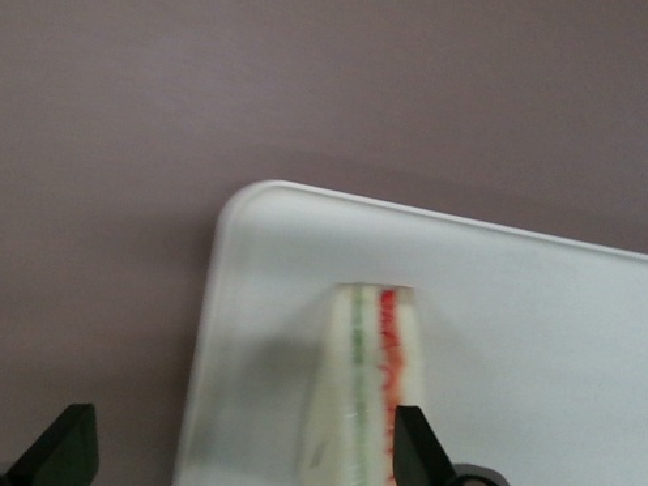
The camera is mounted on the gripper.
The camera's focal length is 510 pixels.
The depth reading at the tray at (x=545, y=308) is thirty-three centimetres.
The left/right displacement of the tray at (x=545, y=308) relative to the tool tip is eighteen centimetres to the right.
